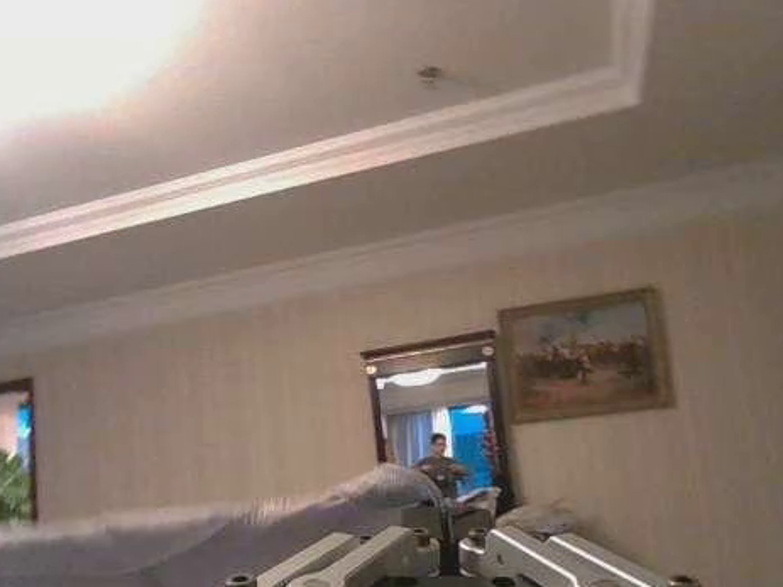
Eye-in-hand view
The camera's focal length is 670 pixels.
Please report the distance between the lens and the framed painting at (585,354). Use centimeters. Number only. 348.1
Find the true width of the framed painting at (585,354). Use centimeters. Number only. 61.8
